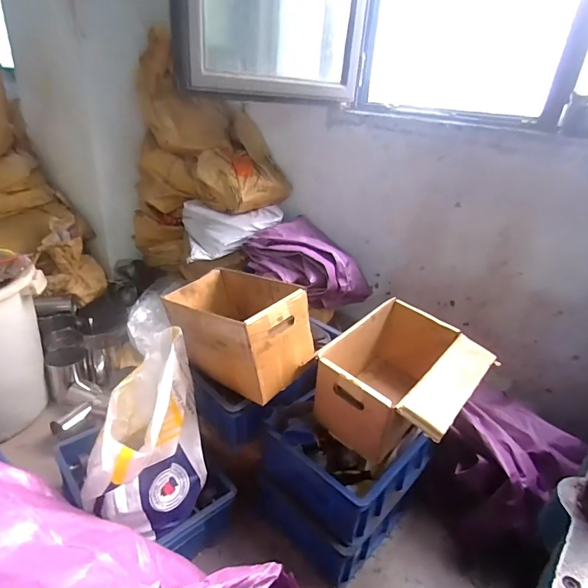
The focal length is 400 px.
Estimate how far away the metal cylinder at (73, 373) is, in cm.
133.1
